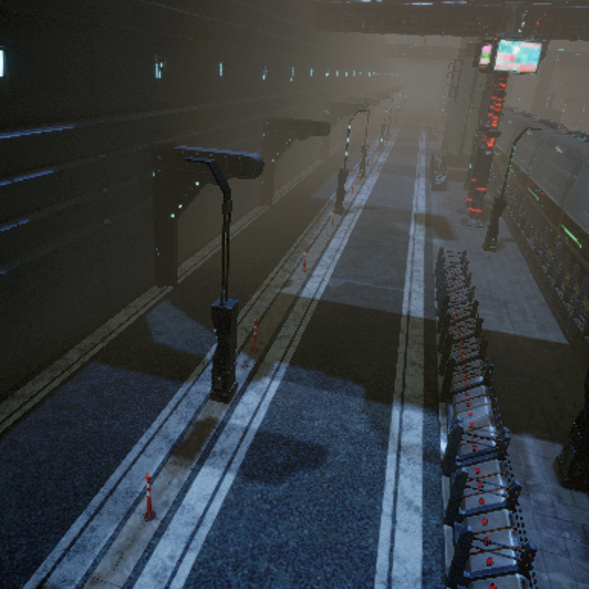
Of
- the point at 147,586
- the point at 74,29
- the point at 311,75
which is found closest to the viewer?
the point at 147,586

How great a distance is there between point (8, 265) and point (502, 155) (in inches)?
1561

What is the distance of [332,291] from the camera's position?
18.0 meters

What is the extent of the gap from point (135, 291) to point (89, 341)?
3.10 meters

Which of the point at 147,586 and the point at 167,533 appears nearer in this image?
the point at 147,586

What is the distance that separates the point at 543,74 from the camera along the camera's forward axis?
7752 cm

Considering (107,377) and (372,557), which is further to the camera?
(107,377)

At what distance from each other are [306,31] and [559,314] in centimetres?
2455

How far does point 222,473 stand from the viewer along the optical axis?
986 centimetres

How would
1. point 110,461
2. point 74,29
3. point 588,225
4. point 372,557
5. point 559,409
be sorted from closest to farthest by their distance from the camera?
point 372,557 < point 110,461 < point 74,29 < point 559,409 < point 588,225

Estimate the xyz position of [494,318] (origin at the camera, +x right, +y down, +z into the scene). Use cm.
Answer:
(667, 75, 1704)

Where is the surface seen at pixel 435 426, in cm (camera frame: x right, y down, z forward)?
(319, 297, 1176)

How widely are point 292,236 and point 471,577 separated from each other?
17.1 meters

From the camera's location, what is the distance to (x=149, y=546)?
27.3ft

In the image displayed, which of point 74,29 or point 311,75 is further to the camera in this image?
point 311,75

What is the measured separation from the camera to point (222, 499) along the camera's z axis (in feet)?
30.5

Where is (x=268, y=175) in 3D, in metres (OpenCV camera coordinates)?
(-1.52, -6.81, 27.19)

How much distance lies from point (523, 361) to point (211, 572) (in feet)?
34.7

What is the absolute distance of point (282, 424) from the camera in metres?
11.3

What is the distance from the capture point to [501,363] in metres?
14.5

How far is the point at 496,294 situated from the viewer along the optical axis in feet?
62.1

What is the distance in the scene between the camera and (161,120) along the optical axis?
15386mm

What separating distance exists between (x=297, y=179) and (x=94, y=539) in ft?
97.2
